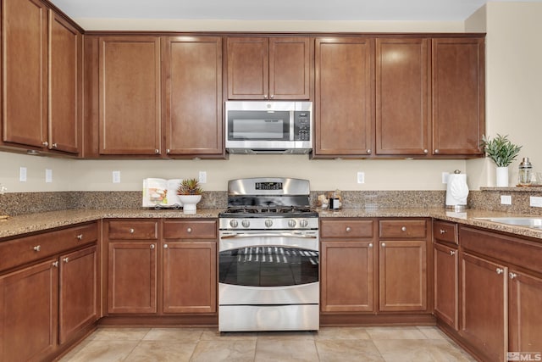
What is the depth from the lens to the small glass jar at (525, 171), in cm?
265.4
